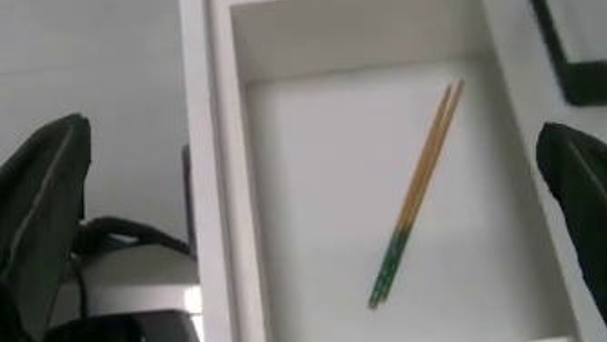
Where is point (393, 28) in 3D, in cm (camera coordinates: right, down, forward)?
(7.8, -12.4, 51.4)

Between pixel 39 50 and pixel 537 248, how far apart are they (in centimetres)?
89.6

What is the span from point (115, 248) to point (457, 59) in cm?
46.1

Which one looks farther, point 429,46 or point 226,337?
point 429,46

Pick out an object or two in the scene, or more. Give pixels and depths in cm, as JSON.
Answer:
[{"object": "chopsticks", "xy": [417, 193], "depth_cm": 52.4}, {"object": "drawer", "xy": [204, 190], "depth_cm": 38.4}]

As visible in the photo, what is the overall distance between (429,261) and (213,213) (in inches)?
8.25

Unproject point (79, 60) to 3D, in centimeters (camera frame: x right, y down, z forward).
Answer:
(-39.6, -19.4, 101.6)

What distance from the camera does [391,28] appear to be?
514 mm

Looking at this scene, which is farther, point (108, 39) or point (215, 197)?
point (108, 39)

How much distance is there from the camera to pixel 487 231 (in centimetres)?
50.7

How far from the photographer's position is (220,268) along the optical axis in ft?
1.205

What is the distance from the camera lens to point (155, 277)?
701 millimetres

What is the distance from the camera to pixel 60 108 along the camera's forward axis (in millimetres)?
1002

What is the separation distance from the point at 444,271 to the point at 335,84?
0.197 m

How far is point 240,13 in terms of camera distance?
47.6 cm

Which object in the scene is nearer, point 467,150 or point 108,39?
point 467,150

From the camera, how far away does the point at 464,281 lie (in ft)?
1.618

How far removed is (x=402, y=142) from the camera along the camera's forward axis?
0.539 meters
